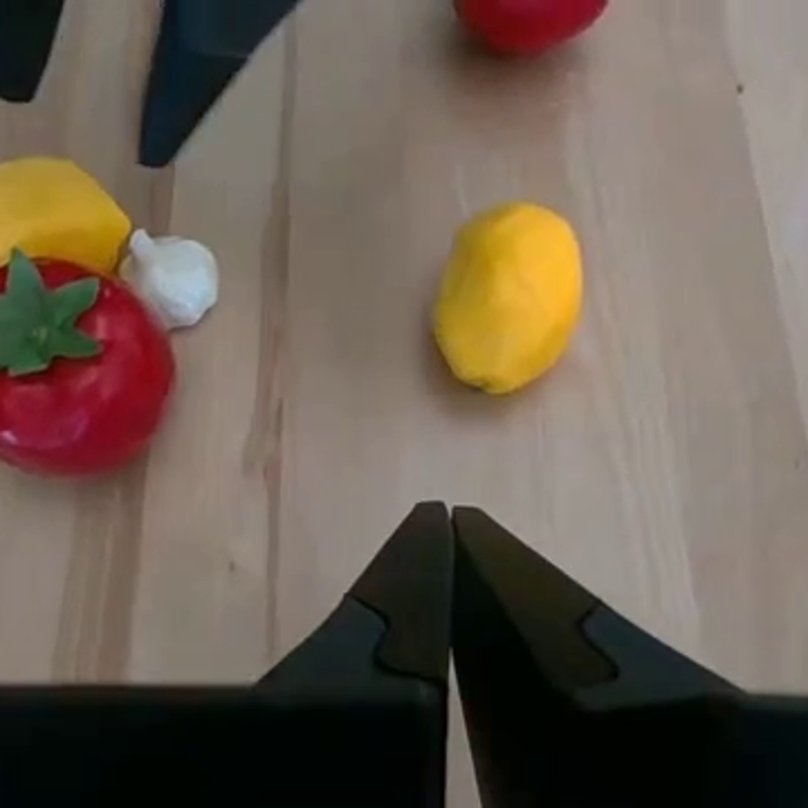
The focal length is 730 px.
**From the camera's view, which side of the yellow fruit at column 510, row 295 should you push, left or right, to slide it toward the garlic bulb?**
Right

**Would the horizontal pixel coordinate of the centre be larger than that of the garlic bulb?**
Yes

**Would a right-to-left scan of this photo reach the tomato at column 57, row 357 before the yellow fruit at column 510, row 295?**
No

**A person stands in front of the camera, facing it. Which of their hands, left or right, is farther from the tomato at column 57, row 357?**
Left

